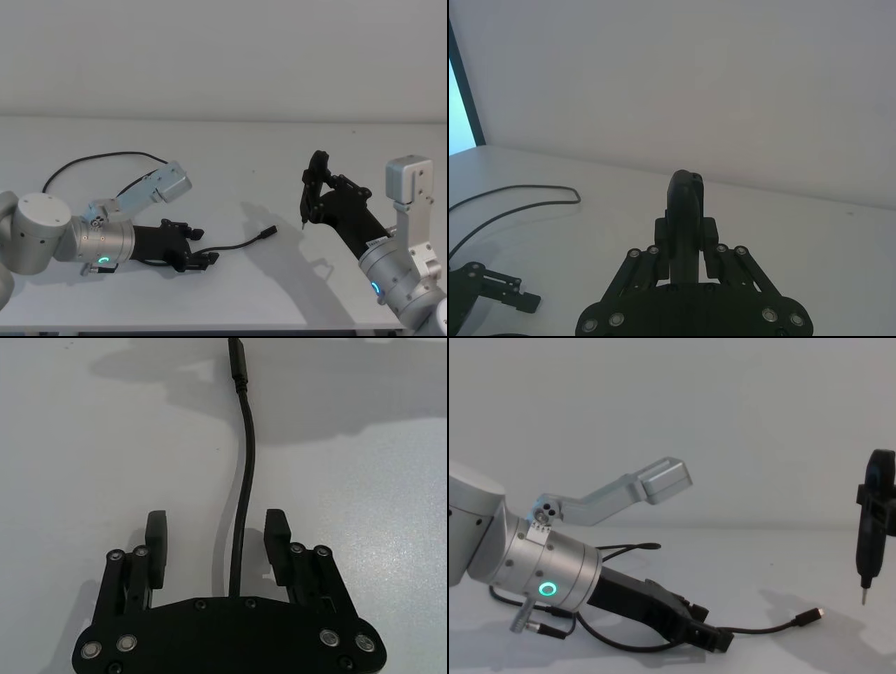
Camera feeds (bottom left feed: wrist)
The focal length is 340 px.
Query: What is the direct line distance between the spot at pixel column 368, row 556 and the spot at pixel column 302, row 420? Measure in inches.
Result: 3.4
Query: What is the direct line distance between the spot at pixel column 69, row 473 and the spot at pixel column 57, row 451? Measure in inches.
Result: 0.7
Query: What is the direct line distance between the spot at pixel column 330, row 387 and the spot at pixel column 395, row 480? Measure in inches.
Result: 2.7
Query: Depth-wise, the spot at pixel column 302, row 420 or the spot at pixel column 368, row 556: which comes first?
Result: spot at pixel column 368, row 556
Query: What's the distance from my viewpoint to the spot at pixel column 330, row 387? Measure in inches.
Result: 8.4
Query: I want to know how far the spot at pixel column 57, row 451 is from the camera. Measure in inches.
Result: 7.8
